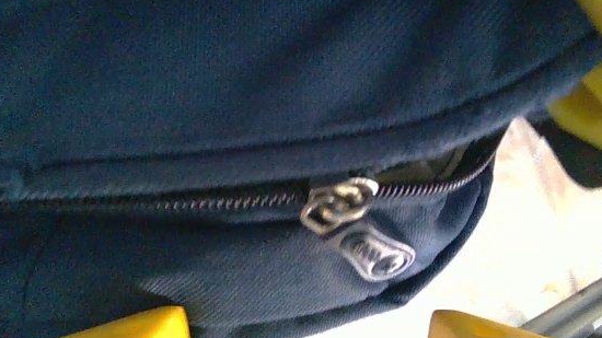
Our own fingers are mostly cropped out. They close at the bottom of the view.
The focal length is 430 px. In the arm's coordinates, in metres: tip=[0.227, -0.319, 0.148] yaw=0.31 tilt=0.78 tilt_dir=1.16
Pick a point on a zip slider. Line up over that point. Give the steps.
Zip slider: pixel (335, 212)
Spot straight below the gripper: (300, 326)
Gap right in the picture: about -0.003 m
Gap up in the picture: about 0.025 m
Picture right, in the arm's axes = (cos(yaw), sin(yaw)) = (cos(0.31), sin(0.31)) = (0.952, 0.305)
Picture up, in the arm's axes = (-sin(yaw), cos(yaw)) = (-0.305, 0.952)
Move = gap right * picture right + gap up * picture up = -0.003 * (0.952, 0.305) + 0.025 * (-0.305, 0.952) = (-0.010, 0.023) m
New position = tip + move = (0.227, -0.319) + (-0.010, 0.023) = (0.217, -0.296) m
Distance to move = sqrt((-0.010)^2 + 0.023^2) = 0.025 m
Lined up before moving (within 0.02 m)? 0.025 >= 0.02, so no
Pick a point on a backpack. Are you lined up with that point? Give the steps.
Backpack: pixel (238, 112)
Spot straight below the gripper: (300, 326)
Gap right in the picture: about -0.025 m
Gap up in the picture: about 0.041 m
Picture right, in the arm's axes = (cos(yaw), sin(yaw)) = (cos(0.31), sin(0.31)) = (0.952, 0.305)
Picture up, in the arm's axes = (-sin(yaw), cos(yaw)) = (-0.305, 0.952)
Move = gap right * picture right + gap up * picture up = -0.025 * (0.952, 0.305) + 0.041 * (-0.305, 0.952) = (-0.036, 0.031) m
New position = tip + move = (0.227, -0.319) + (-0.036, 0.031) = (0.191, -0.288) m
Distance to move = sqrt((-0.036)^2 + 0.031^2) = 0.048 m
Lined up (within 0.02 m)? 0.048 >= 0.02, so no
